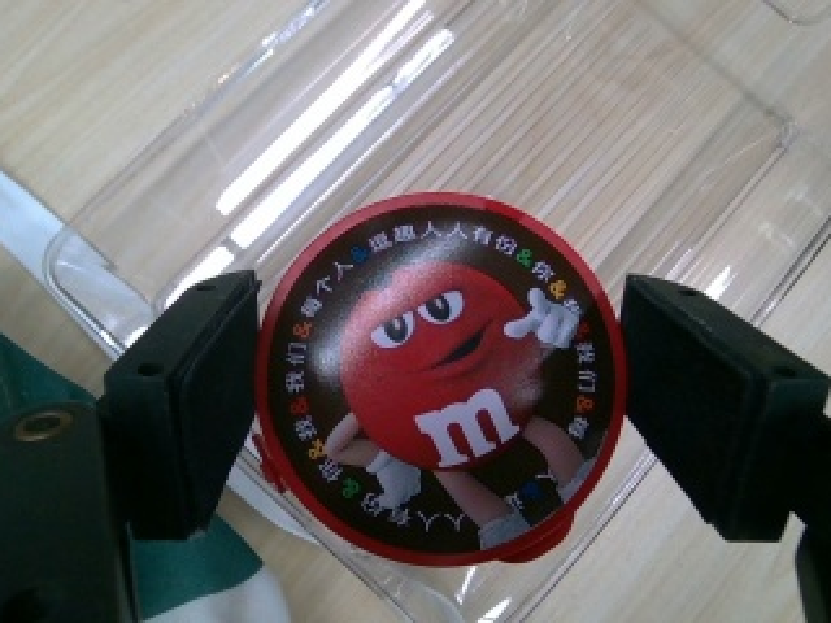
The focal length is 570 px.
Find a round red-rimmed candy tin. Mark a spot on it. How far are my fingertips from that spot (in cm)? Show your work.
Where the fingertips would meet: at (453, 321), depth ≈ 11.2 cm
Round red-rimmed candy tin: at (442, 349), depth ≈ 9.6 cm
Ahead = object depth - fingertip depth = 9.6 - 11.2 = -1.6 cm
Right of the fingertips ≈ -0.3 cm
Down from the fingertips ≈ 0.4 cm
Straight-line distance = √(ahead² + right² + down²) = √((-1.6)² + (-0.3)² + 0.4²) = 1.7 cm
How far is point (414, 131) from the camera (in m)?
0.24
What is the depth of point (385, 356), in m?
0.10
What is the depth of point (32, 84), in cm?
23.6
